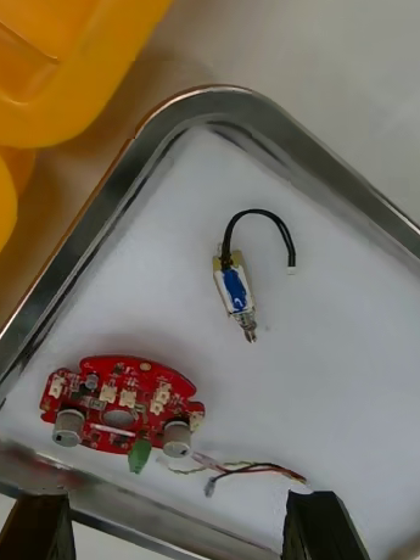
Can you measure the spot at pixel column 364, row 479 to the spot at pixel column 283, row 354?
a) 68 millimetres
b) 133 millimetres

b)

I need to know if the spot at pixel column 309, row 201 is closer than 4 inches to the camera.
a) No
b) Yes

a)

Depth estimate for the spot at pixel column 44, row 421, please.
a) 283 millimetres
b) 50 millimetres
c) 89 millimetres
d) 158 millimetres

a)

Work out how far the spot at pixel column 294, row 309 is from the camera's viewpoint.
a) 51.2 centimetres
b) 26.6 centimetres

b)

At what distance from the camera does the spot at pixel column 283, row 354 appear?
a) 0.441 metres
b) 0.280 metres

b)

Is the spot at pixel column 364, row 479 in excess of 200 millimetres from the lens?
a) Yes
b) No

a)

